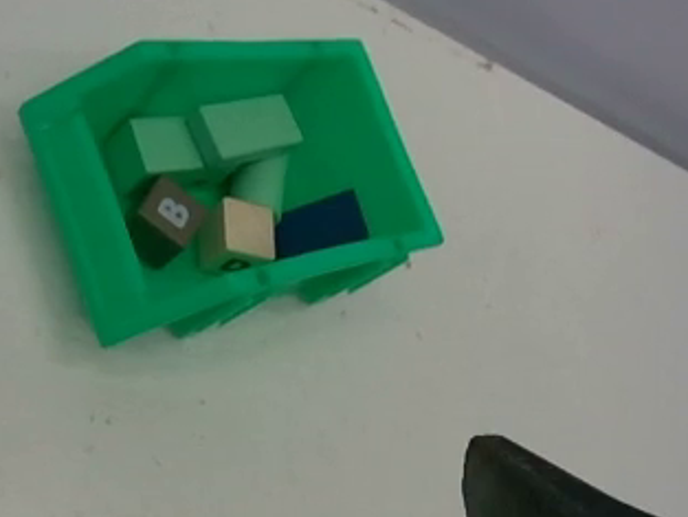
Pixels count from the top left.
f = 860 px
the depth at the wood blocks at pixel (x=253, y=130)? [centimetres] Reply in plain English.
It's about 44.8 cm away.
which one closer to camera, the grey cube at pixel (x=172, y=212) or the surface at (x=456, y=498)? Reply in plain English.
I'd say the grey cube at pixel (x=172, y=212).
Range to the plain wood cube at pixel (x=245, y=229)? [centimetres] Reply in plain English.
Around 43.7 cm.
Which one is farther, camera-wise: the surface at (x=533, y=67) or the surface at (x=304, y=234)? Reply in plain English.
Looks like the surface at (x=533, y=67).
